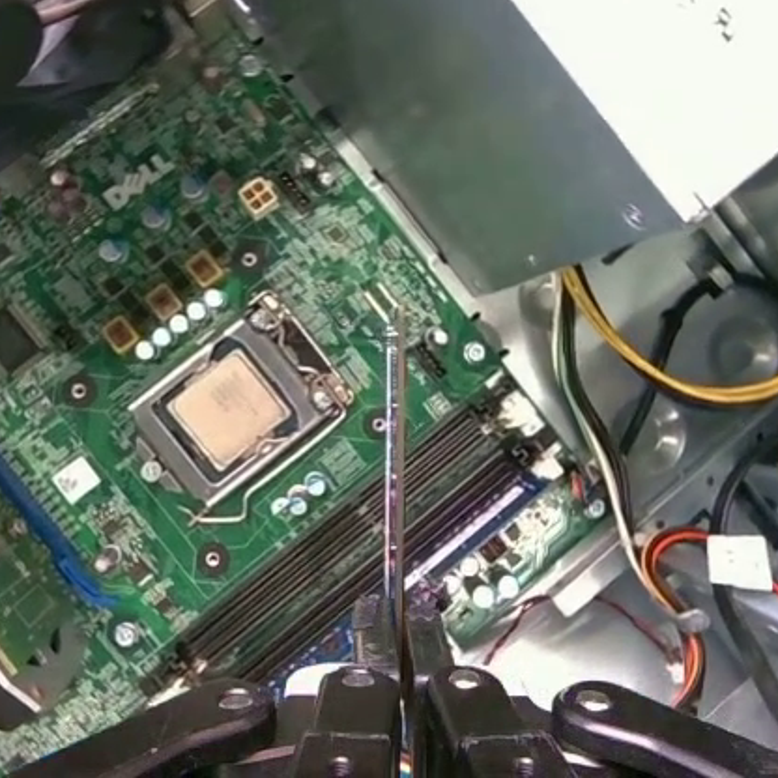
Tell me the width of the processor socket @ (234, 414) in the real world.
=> 2 inches.
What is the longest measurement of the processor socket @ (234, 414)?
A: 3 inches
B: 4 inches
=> A
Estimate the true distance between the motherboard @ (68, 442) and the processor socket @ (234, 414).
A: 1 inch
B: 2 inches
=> B
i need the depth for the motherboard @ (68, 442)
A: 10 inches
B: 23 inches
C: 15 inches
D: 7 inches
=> A
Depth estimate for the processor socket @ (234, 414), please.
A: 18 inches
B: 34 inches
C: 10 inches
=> C
